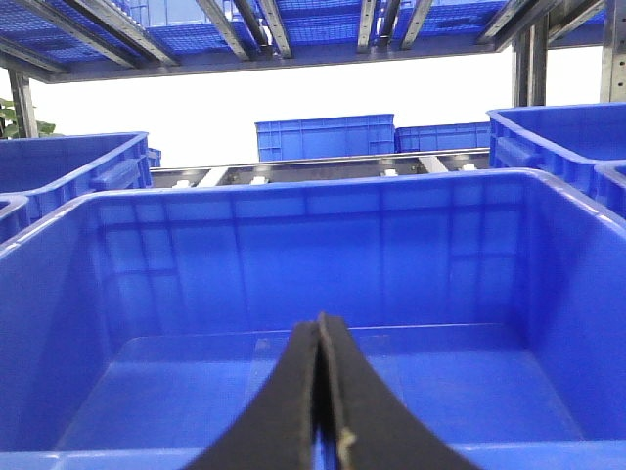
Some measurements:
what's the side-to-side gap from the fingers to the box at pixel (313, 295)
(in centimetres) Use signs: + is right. -0.2
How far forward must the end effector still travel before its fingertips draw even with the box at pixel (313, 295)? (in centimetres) 32.9
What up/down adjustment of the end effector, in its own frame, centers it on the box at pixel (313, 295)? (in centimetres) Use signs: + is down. 16.5
